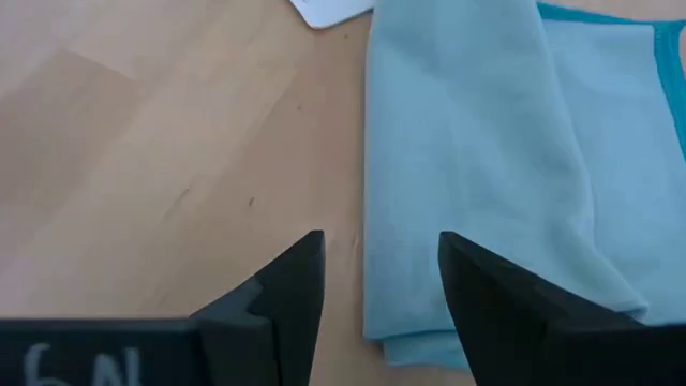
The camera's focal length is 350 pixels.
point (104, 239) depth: 12.2 centimeters
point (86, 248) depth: 12.0 centimeters
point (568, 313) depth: 5.7 centimeters
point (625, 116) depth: 17.3 centimeters
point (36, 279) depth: 11.5 centimeters
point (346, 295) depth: 12.6 centimeters
